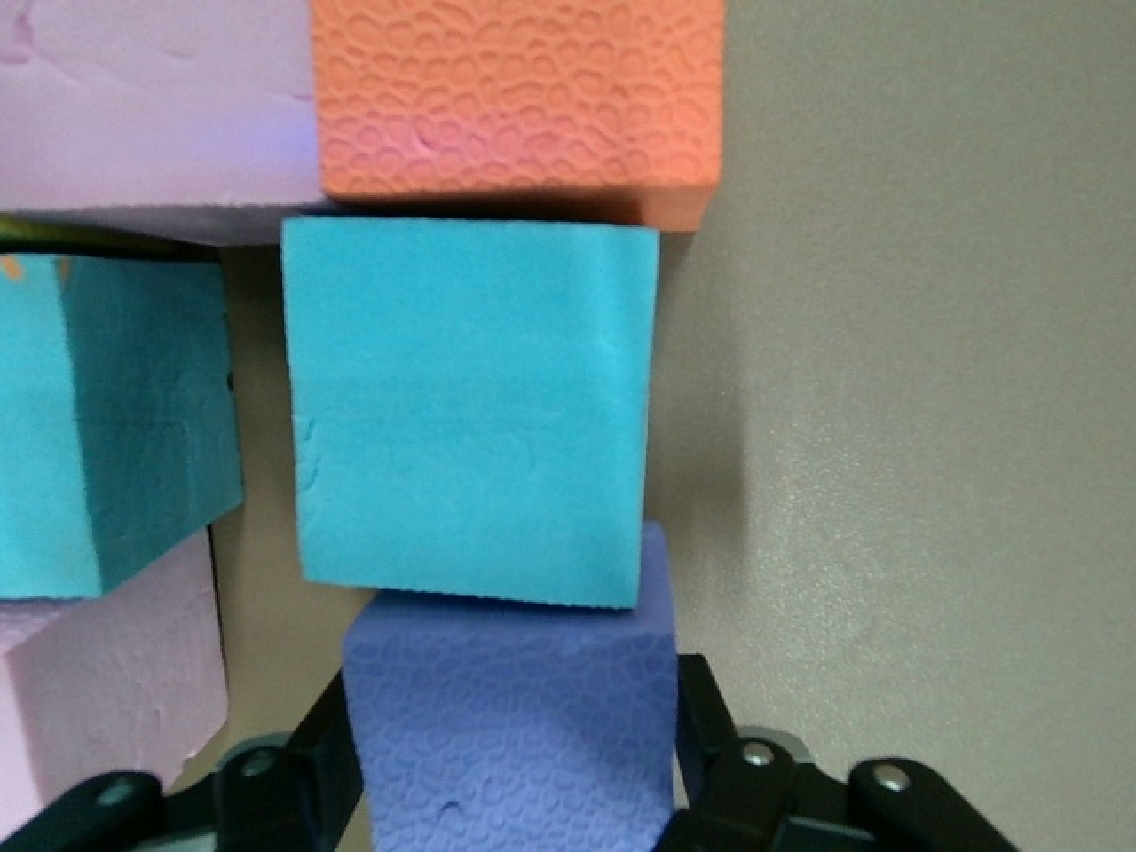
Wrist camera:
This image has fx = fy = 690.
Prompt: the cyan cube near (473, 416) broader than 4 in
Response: No.

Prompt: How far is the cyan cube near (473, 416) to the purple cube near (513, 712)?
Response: About 5.6 cm.

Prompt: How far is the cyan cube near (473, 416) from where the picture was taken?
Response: About 10.7 cm.

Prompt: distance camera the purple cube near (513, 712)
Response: About 12.3 cm.

